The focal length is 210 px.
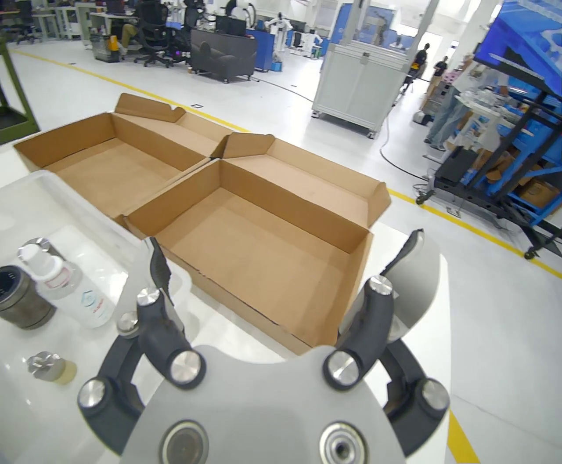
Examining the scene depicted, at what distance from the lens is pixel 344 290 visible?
12.46 inches

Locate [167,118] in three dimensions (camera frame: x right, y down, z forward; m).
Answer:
(-0.328, -0.324, 0.638)

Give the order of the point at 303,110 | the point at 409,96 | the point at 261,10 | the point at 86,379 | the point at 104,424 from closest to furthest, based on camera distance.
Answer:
the point at 104,424
the point at 86,379
the point at 303,110
the point at 261,10
the point at 409,96

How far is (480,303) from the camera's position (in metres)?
1.07

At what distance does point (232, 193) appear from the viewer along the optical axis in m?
0.46

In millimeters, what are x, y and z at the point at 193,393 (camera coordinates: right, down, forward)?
(-21, 44, 52)

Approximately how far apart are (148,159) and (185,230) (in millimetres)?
247

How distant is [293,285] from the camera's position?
33.5 centimetres

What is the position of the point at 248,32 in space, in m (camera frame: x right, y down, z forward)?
(-0.430, -3.251, 3.418)

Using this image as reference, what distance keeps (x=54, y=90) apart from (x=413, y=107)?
567.7 cm

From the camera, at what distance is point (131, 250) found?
0.25 meters

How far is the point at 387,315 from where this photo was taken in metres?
0.07

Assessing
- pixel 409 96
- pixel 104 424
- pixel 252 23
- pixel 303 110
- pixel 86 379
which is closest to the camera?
pixel 104 424

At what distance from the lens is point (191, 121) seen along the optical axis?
666mm

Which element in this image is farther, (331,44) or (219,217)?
(331,44)

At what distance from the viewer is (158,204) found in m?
0.34

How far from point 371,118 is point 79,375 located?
9.312 ft

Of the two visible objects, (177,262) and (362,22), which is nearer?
(177,262)

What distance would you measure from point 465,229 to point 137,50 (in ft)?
17.90

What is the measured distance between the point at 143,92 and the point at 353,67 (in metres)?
2.39

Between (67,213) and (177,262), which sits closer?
(177,262)

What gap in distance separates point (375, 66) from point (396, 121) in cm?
153.0

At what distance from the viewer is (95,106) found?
6.525ft
